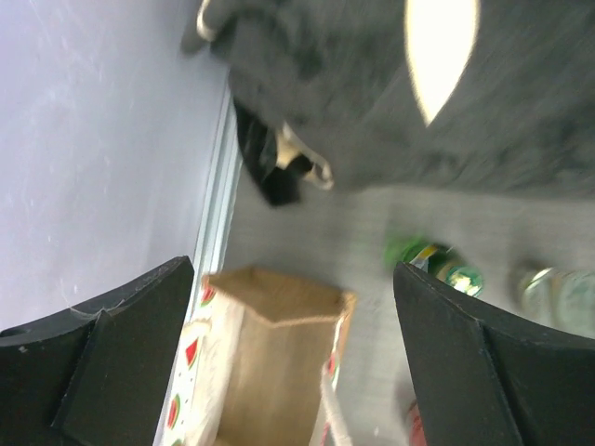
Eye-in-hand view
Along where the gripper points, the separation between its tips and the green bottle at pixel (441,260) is 0.074 m.
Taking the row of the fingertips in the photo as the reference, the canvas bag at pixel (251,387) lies below it.
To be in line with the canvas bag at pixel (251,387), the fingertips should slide 0.054 m to the left.
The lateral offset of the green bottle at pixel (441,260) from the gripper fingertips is 0.112 m to the right.
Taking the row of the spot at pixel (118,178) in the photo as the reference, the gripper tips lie below it.
